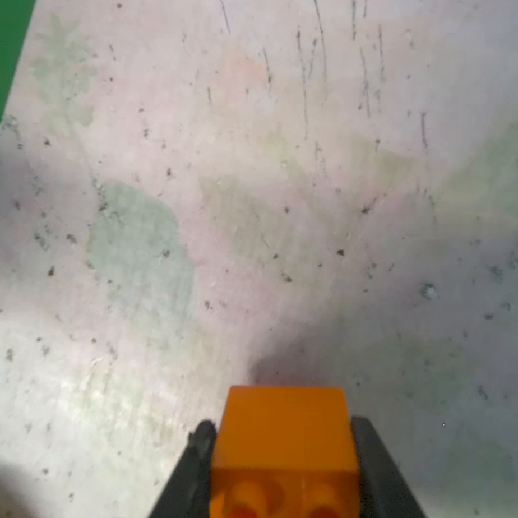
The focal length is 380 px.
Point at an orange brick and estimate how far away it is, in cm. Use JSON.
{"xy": [286, 463], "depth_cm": 7.5}
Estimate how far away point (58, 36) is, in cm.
12.3
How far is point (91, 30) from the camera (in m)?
0.12
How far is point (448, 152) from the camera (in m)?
0.11
